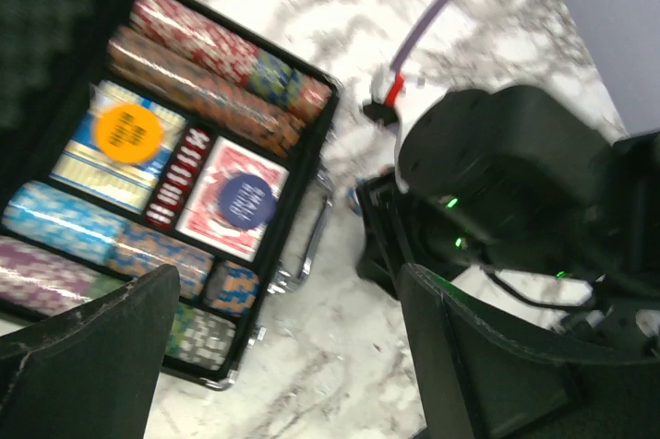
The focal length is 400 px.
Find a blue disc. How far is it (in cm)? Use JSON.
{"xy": [246, 200], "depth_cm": 33.7}
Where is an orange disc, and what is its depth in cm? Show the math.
Position in the image: (128, 133)
Edge pixels: (101, 115), (155, 151)
Size in the image = sqrt((155 - 101)**2 + (151 - 115)**2) = 65 px
True size ~ 4.9 cm
Distance from the camera = focal length * true size / size in the image = 400 * 4.9 / 65 = 30.2 cm
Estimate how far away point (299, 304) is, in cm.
37.3
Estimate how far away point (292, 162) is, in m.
0.37
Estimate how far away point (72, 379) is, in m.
0.08
